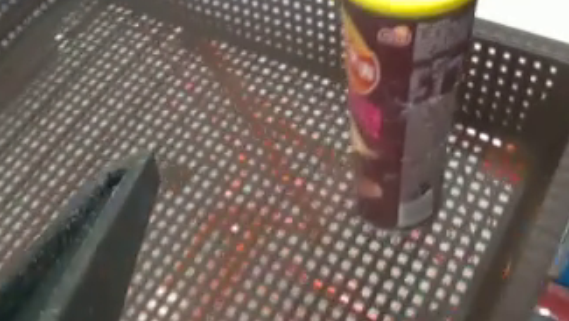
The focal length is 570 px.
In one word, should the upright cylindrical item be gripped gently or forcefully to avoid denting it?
Gently

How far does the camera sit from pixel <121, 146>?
19.6 inches

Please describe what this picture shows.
A dark cylindrical canister with a yellow top stands in a dark perforated tray, with a dark gripper finger visible at the lower left.

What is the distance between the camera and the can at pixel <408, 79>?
10.9 inches

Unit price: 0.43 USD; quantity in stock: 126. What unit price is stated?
0.43 USD

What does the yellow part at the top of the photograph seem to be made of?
It seems to be made of plastic.

